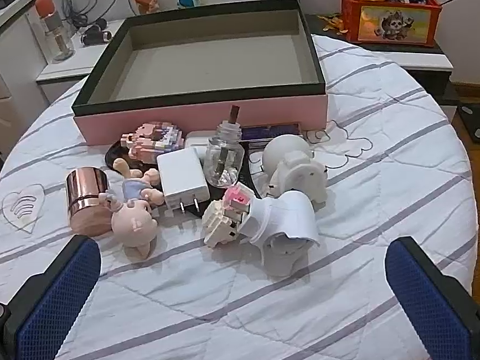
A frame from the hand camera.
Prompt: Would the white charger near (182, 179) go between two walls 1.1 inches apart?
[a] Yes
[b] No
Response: [b]

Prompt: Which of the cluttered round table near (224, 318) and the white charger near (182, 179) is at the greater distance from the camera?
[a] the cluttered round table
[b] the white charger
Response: [b]

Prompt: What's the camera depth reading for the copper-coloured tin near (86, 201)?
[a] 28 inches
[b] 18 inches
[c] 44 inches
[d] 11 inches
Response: [d]

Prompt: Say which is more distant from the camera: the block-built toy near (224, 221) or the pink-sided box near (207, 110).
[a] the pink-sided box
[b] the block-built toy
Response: [a]

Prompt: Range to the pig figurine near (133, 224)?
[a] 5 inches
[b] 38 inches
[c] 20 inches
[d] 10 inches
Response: [d]

